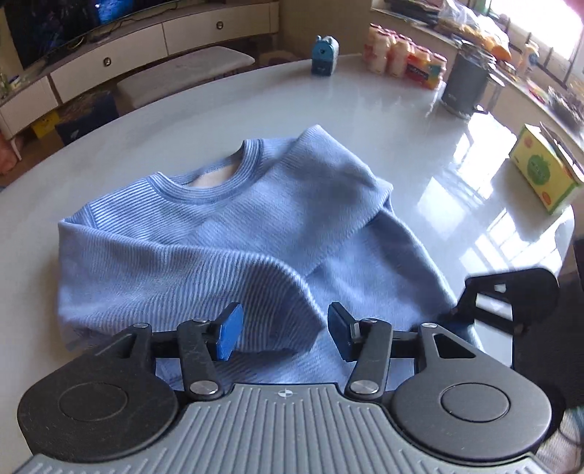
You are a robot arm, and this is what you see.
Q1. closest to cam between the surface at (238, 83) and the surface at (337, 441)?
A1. surface at (337, 441)

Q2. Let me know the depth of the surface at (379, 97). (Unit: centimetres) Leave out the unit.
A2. 42.0

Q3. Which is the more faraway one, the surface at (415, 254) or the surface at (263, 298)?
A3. surface at (415, 254)

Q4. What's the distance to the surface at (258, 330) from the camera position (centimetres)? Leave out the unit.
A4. 18.2

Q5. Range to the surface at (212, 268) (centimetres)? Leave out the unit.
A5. 17.7

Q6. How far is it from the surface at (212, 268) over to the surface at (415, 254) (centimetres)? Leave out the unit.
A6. 18.3

